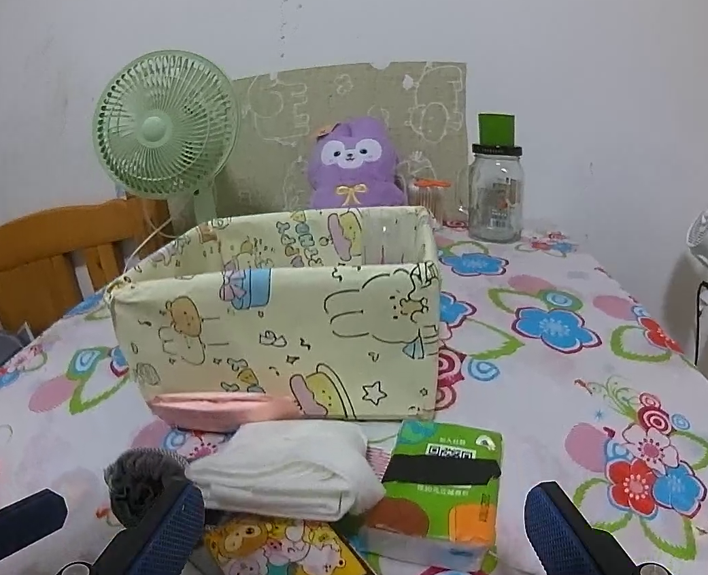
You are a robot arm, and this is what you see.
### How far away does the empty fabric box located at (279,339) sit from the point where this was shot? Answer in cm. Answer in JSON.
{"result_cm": 21.8}

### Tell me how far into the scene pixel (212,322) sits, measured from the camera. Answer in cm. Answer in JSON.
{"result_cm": 21.7}

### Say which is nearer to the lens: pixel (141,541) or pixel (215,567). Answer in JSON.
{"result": "pixel (141,541)"}

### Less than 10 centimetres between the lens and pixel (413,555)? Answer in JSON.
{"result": false}

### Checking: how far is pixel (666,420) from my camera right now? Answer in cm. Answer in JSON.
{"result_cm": 21.1}

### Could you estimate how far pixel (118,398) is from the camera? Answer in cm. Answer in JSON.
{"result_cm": 28.5}

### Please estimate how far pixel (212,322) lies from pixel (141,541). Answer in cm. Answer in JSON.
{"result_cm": 15.3}

